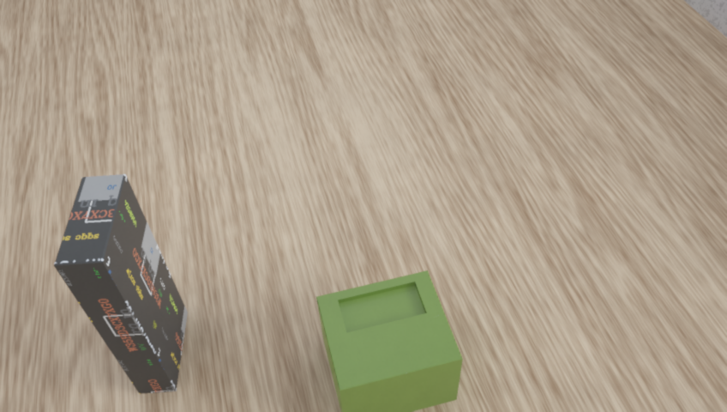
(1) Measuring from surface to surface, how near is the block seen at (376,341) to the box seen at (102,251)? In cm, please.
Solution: about 10 centimeters
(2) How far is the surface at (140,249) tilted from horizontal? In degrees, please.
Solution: about 90°
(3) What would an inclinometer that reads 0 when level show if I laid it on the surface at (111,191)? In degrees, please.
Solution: about 0°
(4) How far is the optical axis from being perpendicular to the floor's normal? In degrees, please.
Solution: about 49°
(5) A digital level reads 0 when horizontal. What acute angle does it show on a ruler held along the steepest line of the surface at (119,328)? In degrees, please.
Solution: about 90°
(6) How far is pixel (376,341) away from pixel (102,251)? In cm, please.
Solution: about 17 centimeters
